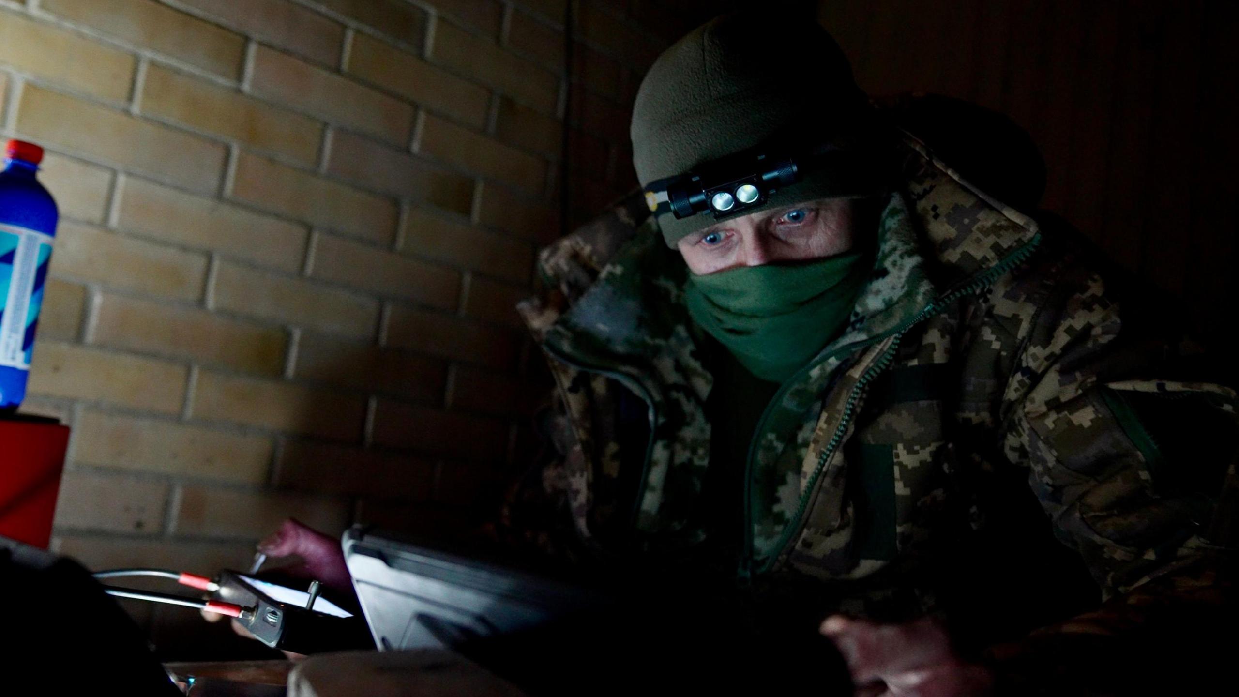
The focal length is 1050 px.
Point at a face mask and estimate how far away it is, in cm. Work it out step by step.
Position in the image: (777, 309)
Edges: (698, 324), (859, 292)
Size in the image = √((859 - 698)² + (324 - 292)²) = 164 px
Actual size ≈ 15.2 cm
Depth = focal length × actual size / size in the image = 1050 × 15.2 / 164 = 97.3 cm
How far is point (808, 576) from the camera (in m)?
0.993
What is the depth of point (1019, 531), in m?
0.980
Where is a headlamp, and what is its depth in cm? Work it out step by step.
Position in the image: (737, 180)
Edges: (648, 202), (854, 153)
Size in the image = √((854 - 648)² + (202 - 153)²) = 212 px
Actual size ≈ 18.6 cm
Depth = focal length × actual size / size in the image = 1050 × 18.6 / 212 = 92.1 cm
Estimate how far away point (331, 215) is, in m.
1.179
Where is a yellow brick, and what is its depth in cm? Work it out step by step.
Position in the image: (119, 139)
Edges: (20, 107), (220, 171)
Size in the image = √((220 - 20)² + (171 - 107)²) = 210 px
Actual size ≈ 20.9 cm
Depth = focal length × actual size / size in the image = 1050 × 20.9 / 210 = 104.5 cm
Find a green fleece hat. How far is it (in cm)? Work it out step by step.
Position in the image: (752, 109)
Edges: (633, 117), (866, 102)
Size in the image = √((866 - 633)² + (117 - 102)²) = 233 px
Actual size ≈ 21.0 cm
Depth = focal length × actual size / size in the image = 1050 × 21.0 / 233 = 94.6 cm
